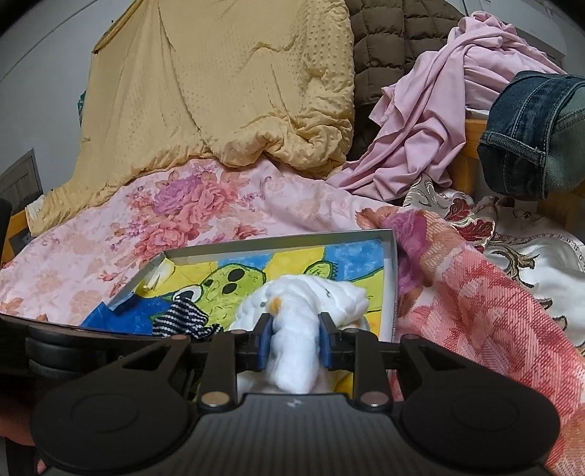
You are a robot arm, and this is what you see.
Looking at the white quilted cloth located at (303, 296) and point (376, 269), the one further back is point (376, 269).
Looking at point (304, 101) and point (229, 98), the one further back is point (229, 98).
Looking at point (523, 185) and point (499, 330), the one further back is point (523, 185).
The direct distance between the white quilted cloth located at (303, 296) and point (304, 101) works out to 58.8 cm.
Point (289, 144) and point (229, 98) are 33.6 cm apart.
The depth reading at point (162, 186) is 61.6 cm.
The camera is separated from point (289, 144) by 55.7 cm.
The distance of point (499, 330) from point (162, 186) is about 70.7 cm.
